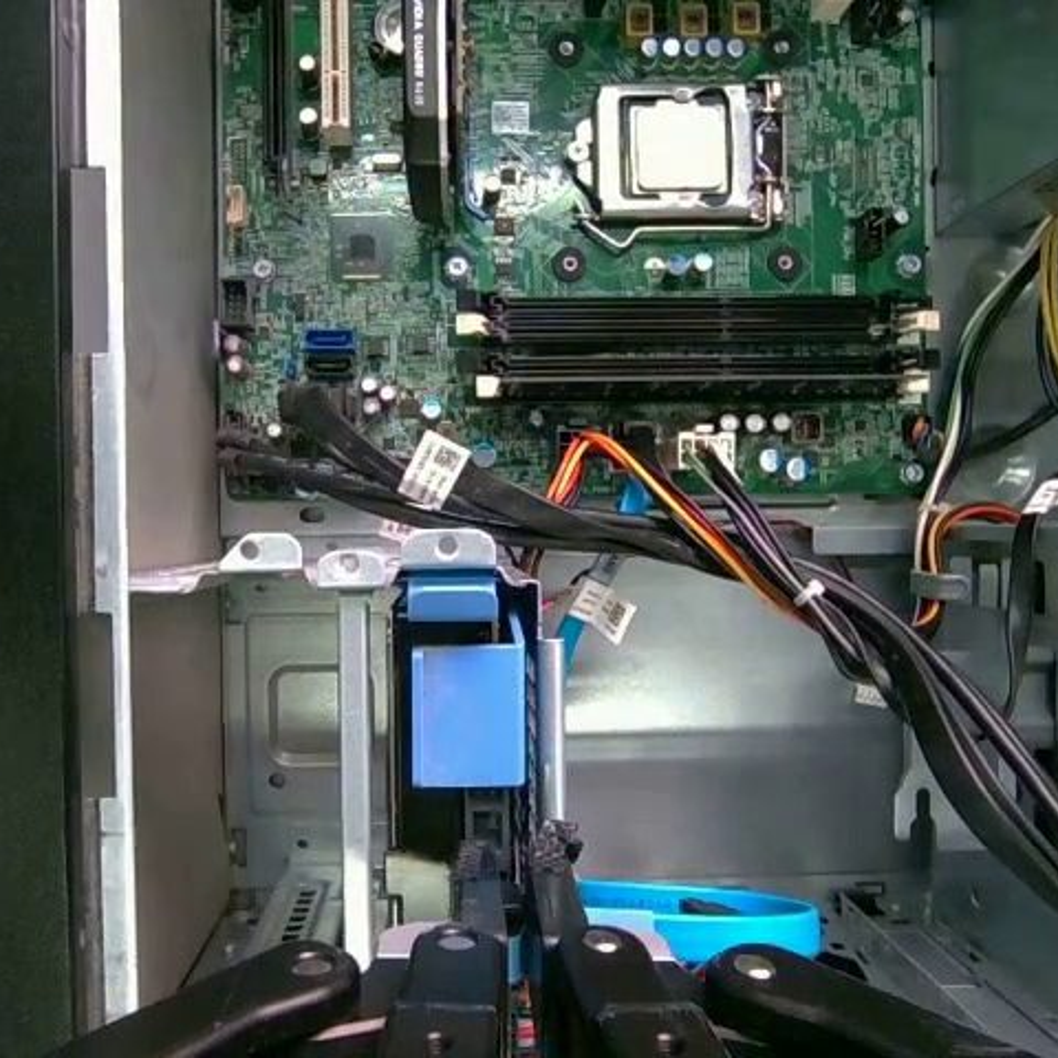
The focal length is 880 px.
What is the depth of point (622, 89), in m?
0.295
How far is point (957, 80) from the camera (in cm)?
29.6
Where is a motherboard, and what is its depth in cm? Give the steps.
Location: (525, 225)
Edges: (221, 249), (926, 249)
Apparent size = 926 − 221 = 705 px
Real size ≈ 24.4 cm
Distance from the camera = focal length × real size ÷ apparent size = 880 × 24.4 ÷ 705 = 30.5 cm
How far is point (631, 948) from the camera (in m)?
0.108
